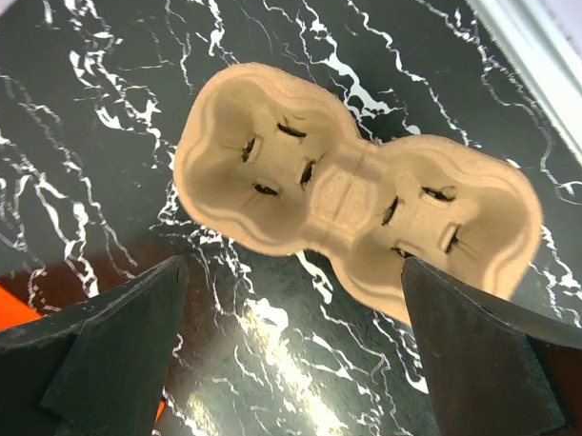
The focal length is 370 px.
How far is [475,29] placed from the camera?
0.262m

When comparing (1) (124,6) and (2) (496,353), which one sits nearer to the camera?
(2) (496,353)

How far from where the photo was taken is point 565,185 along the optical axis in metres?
0.261

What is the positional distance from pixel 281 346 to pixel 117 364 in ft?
0.767

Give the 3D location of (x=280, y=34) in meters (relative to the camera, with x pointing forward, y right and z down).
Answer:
(0.289, -0.008, -0.143)

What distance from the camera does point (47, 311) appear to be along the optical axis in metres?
0.354

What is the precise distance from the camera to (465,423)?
9.4 centimetres

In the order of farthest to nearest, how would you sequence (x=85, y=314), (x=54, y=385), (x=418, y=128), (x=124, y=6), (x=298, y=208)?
(x=124, y=6), (x=418, y=128), (x=298, y=208), (x=85, y=314), (x=54, y=385)

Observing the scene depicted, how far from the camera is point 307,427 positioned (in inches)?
12.45

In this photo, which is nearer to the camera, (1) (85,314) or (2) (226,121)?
(1) (85,314)

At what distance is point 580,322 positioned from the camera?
26.8cm

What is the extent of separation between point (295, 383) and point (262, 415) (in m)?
0.044

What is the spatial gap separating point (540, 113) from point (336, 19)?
6.43 inches

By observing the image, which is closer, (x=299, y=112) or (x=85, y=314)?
(x=85, y=314)

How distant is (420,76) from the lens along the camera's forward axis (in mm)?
273

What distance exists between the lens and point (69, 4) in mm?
320

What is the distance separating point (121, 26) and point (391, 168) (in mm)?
259

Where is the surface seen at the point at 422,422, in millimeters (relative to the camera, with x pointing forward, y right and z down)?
(297, 106, 165)

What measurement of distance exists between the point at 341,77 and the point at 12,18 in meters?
0.296

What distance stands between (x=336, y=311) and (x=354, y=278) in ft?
0.288

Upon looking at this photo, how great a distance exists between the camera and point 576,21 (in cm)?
24.9

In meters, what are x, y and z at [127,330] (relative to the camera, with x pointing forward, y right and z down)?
(0.098, -0.043, 0.030)

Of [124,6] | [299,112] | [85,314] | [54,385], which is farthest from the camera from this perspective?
[124,6]
